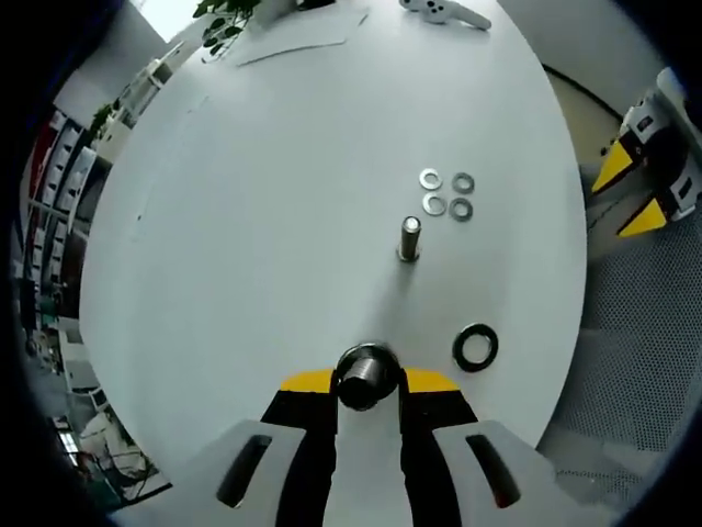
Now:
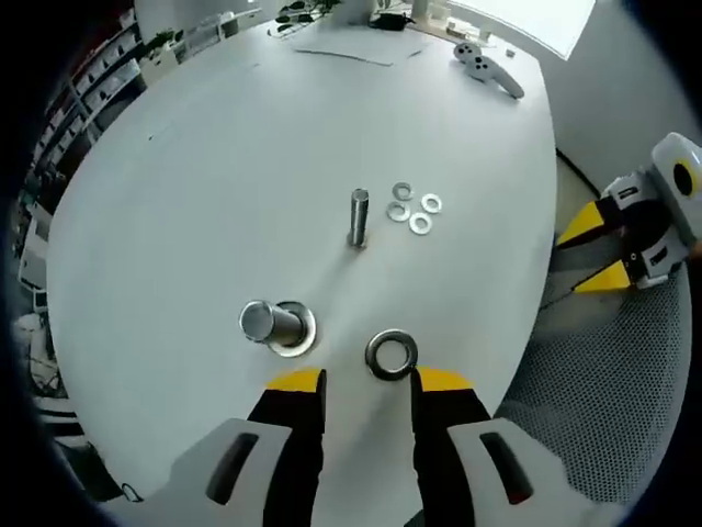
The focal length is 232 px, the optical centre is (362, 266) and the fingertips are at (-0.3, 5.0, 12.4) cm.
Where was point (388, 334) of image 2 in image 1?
[467, 330]
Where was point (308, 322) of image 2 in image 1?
[393, 351]
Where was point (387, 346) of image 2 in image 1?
[471, 341]
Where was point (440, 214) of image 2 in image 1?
[475, 192]
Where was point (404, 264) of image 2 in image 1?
[459, 256]
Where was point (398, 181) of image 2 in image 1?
[423, 171]
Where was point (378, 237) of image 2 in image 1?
[426, 238]
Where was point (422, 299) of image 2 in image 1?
[487, 285]
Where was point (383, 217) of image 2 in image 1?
[422, 214]
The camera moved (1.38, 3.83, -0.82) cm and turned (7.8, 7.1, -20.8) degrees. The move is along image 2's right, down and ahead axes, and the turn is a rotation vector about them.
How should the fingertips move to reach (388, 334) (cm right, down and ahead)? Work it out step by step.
Same point in image 1: (467, 330)
Lens distortion: too large to triangulate
Depth by eye ≈ 15.3 cm
Right of the camera = (x - centre x) × depth / focal length = (388 - 362) × 15.3 / 232 = 1.7 cm
Down from the camera = (y - centre y) × depth / focal length = (334 - 266) × 15.3 / 232 = 4.5 cm
Offset = (right, down, depth) - fingertips = (1.7, 4.5, 15.3) - (-0.3, 5.0, 12.4) = (2.0, -0.5, 2.9) cm
Between the fingers? no
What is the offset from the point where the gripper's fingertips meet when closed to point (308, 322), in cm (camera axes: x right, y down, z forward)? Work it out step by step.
Same point in image 1: (393, 351)
Lens distortion: small
Corrected for the turn = (393, 351) rotated by (-7.8, -7.1, 20.8) degrees = (326, 389)
Disparity in y = 389 - 322 = 67 px
Pixels from centre = 389 - 266 = 123 px
Depth = (focal length × move down - pixels from centre × move ahead) / disparity = (232 × 3.83 - 123 × (-0.82)) / 67 = (888.56 - (-100.86)) / 67 = 989.42 / 67 = 14.8 cm
Right of the camera ≈ -3.6 cm
Down from the camera ≈ 3.7 cm
Offset = (right, down, depth) - fingertips = (-3.6, 3.7, 14.8) - (-0.3, 5.0, 12.4) = (-3.3, -1.3, 2.4) cm
Between the fingers? no
